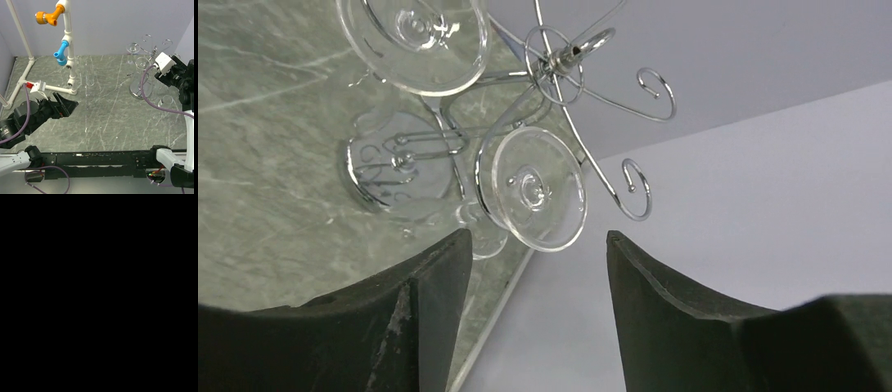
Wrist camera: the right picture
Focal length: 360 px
<question>Sideways move to line up with the rack hub @ (563, 55), please.</question>
<answer>0.013 m to the right</answer>
<question>Approach-axis distance from fingertips to the rack hub @ (563, 55), please.</question>
<answer>0.139 m</answer>
